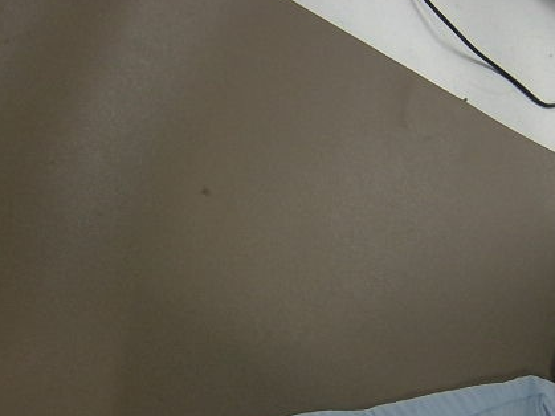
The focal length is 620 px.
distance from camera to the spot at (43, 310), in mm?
approximately 225 millimeters
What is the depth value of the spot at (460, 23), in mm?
approximately 517 millimeters
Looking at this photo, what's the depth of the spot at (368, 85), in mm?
approximately 318 millimeters
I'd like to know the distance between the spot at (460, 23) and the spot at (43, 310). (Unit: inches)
approximately 16.7 inches
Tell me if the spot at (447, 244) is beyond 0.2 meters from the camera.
yes
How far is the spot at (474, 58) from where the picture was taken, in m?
approximately 0.511 meters
